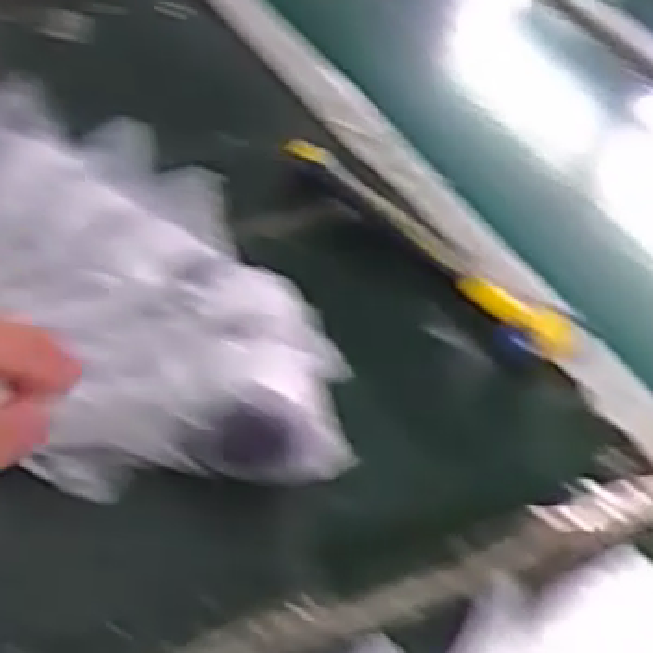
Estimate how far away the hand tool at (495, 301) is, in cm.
77.7
